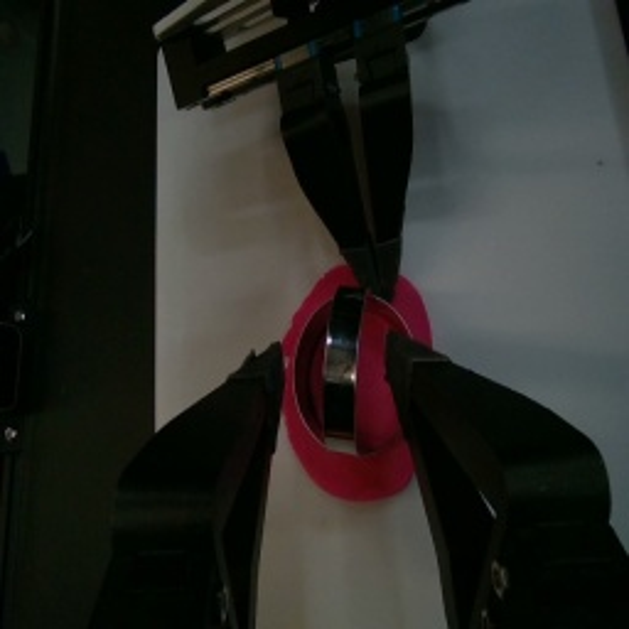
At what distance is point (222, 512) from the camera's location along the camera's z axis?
0.074 meters

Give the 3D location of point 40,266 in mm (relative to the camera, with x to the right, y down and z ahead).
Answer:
(-188, -25, 264)

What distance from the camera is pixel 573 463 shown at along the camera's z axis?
0.071m

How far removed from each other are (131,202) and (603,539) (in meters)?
0.271

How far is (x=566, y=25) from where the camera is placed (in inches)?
8.33

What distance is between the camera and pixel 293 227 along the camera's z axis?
0.228 meters

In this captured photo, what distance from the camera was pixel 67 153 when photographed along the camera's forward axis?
0.277m

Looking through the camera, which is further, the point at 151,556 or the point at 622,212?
the point at 622,212

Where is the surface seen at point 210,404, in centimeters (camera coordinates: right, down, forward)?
(-2.6, 1.7, 9.8)

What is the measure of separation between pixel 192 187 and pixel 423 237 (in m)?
0.147

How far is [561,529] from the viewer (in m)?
0.070

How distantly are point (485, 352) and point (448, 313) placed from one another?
23 mm

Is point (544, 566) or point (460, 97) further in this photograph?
point (460, 97)

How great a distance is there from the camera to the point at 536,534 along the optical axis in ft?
0.230

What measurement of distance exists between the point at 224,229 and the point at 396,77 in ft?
0.423

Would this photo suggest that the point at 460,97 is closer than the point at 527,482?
No

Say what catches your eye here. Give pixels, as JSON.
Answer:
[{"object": "cutter", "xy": [347, 416]}]

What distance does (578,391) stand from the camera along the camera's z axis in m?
0.182
